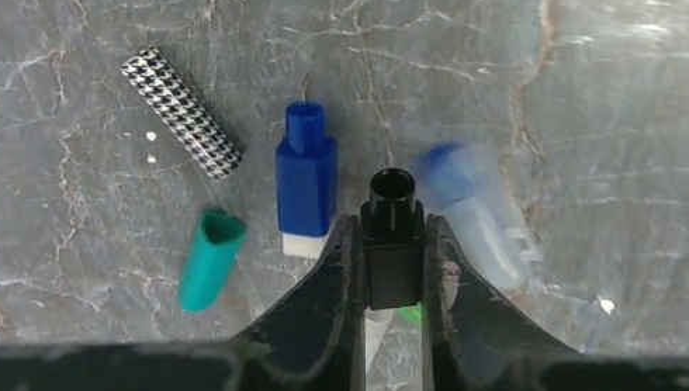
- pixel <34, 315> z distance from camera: 8.4 inches.
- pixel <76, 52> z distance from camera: 6.0 inches.
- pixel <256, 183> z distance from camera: 6.5 inches.
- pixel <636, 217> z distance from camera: 5.9 inches.
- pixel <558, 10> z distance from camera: 4.8 inches.
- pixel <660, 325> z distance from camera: 6.6 inches.
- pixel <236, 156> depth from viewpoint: 6.3 inches.
